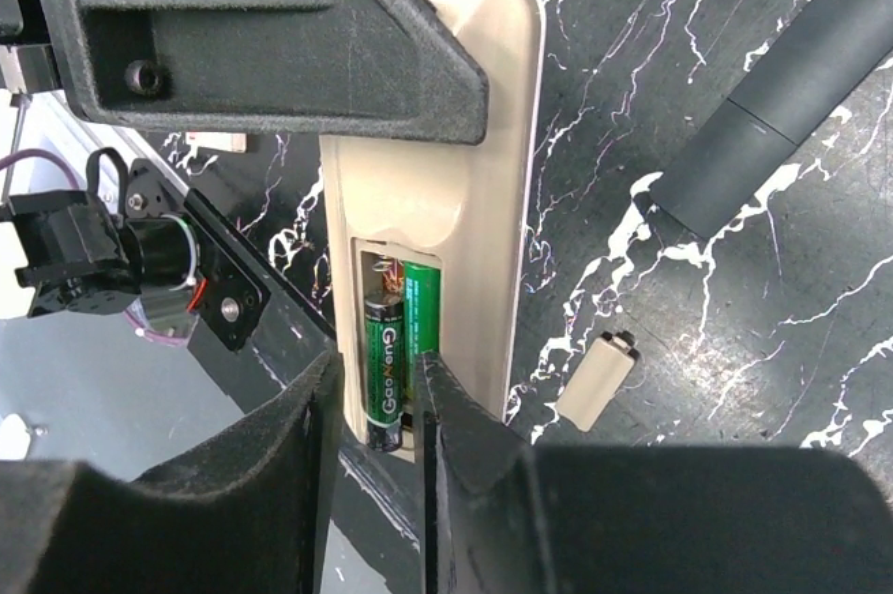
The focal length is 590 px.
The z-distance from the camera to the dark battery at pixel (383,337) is 14.7 cm.
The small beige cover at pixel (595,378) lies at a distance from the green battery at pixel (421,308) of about 22.2 cm.
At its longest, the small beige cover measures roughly 6.3 cm.
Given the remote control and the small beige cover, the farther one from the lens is the small beige cover.
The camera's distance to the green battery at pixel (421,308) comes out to 13.9 cm.
